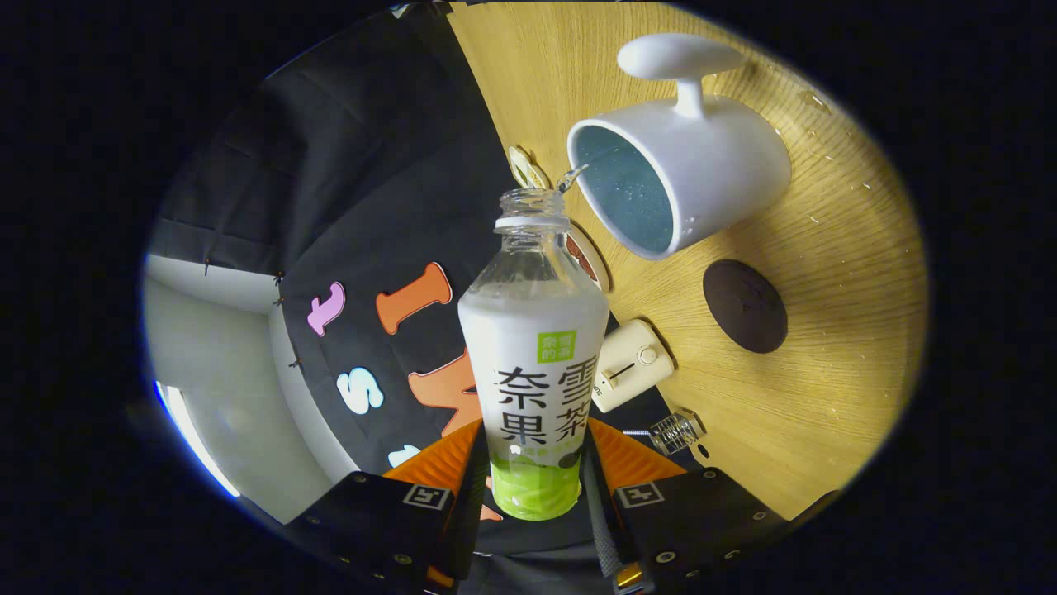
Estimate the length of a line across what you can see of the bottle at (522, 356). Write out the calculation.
Physical span ≈ 4.9 cm
Edges: (472, 366), (601, 341)
Apparent span = √((601 - 472)² + (366 - 341)²) = 131 px
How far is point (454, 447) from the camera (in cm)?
10.5
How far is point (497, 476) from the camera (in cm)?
11.5
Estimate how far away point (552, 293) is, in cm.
8.6
